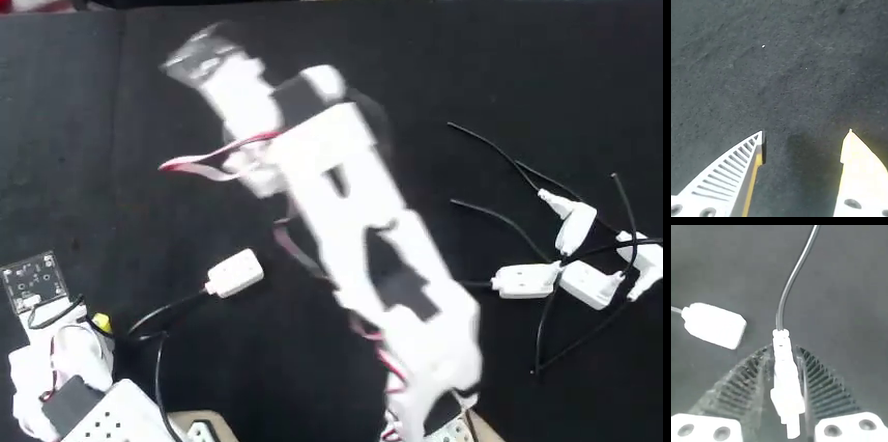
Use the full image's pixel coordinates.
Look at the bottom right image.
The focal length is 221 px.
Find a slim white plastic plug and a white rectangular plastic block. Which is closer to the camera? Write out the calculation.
Slim white plastic plug: at (785, 388), depth ≈ 11.7 cm
White rectangular plastic block: at (714, 325), depth ≈ 22.4 cm
Compare the depths: 11.7 < 22.4
Answer: slim white plastic plug
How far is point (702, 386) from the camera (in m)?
0.249
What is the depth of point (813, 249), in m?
0.225
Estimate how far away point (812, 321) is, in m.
0.242
